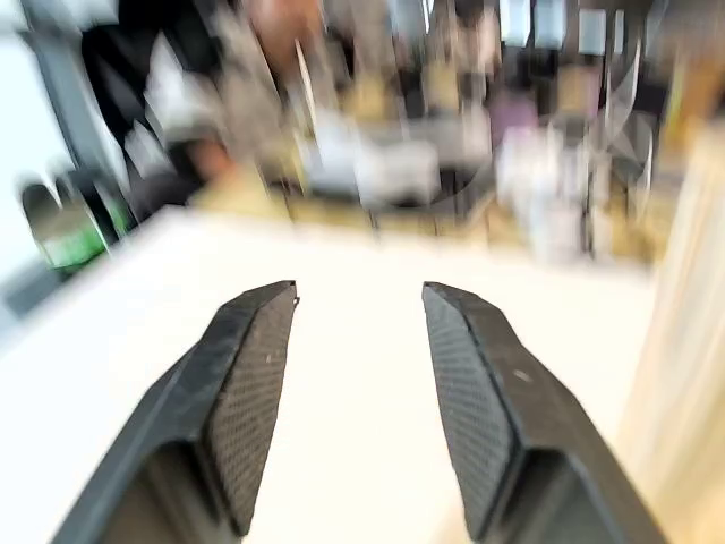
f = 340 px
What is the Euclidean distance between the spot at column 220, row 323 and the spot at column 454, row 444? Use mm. approx 55 millimetres
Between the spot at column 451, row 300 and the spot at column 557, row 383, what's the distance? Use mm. It comes to 28 millimetres.
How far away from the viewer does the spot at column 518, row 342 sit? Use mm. Roughly 64 millimetres from the viewpoint.
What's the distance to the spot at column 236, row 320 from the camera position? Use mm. Somewhere near 69 millimetres.
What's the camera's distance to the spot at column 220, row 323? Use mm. 68 millimetres from the camera.
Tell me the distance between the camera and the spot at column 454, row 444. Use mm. 73 millimetres, roughly.
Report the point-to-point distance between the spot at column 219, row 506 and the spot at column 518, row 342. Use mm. Close to 61 millimetres.
